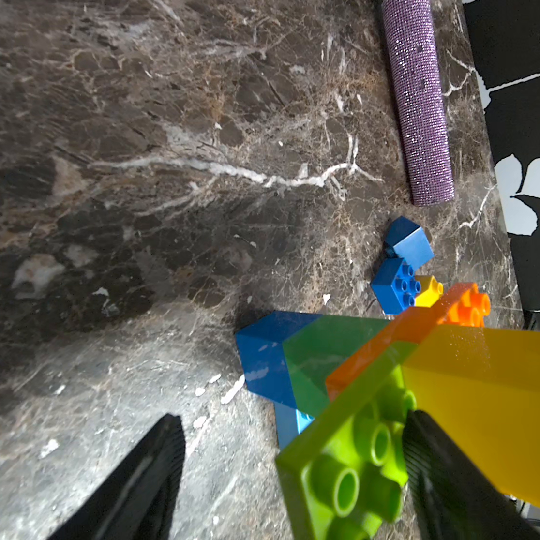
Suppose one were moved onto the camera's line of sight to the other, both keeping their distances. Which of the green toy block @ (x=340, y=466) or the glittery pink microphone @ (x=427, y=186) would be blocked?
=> The glittery pink microphone.
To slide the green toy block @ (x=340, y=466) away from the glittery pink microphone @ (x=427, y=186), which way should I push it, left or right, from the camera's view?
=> Left.
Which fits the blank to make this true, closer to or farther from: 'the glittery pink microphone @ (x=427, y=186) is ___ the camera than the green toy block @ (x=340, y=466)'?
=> Farther from.
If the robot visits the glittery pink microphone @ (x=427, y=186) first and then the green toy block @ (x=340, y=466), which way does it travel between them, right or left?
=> Left.
